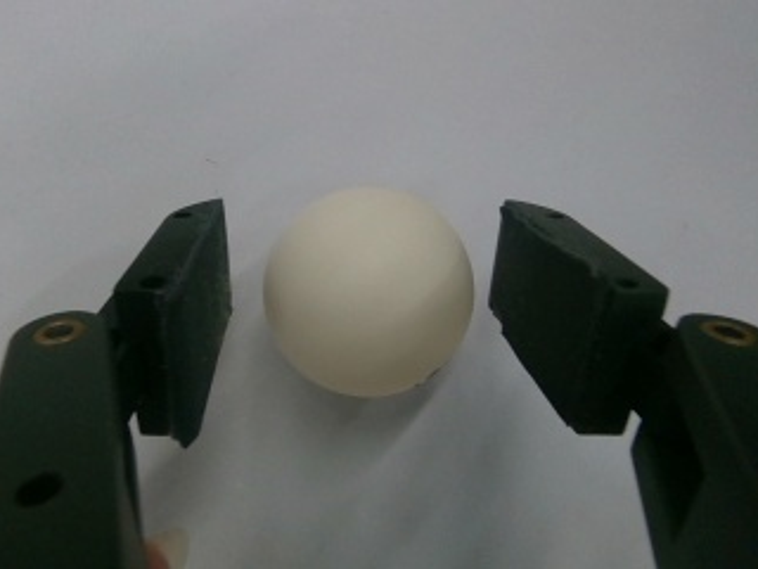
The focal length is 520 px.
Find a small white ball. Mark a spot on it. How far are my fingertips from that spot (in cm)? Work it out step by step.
Where the fingertips would meet: pixel (351, 262), depth ≈ 10.8 cm
Small white ball: pixel (368, 269), depth ≈ 8.4 cm
Forward = object depth - fingertip depth = 8.4 - 10.8 = -2.4 cm
Right of the fingertips ≈ 0.2 cm
Down from the fingertips ≈ 0.2 cm
Total distance = √(forward² + right² + down²) = √((-2.4)² + 0.2² + 0.2²) = 2.4 cm
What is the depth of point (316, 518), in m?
0.100
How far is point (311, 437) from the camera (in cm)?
10.6
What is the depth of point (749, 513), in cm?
4.8
